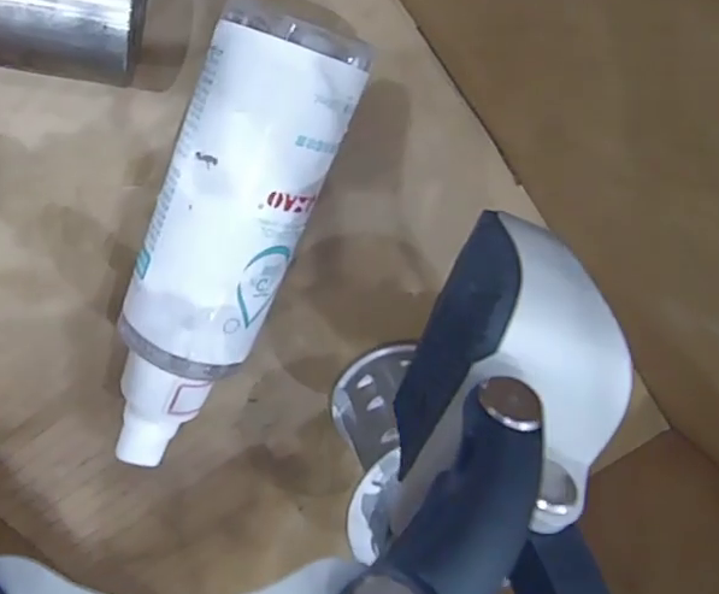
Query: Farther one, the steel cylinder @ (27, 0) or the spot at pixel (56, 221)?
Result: The spot at pixel (56, 221).
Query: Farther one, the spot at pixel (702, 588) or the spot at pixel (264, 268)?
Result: The spot at pixel (702, 588).
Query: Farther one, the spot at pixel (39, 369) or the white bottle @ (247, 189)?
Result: The spot at pixel (39, 369).
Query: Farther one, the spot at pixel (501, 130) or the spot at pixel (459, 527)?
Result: The spot at pixel (501, 130).
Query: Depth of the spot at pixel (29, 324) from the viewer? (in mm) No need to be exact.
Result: 175 mm.
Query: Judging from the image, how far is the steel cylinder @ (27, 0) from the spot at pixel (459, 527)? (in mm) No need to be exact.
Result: 124 mm.
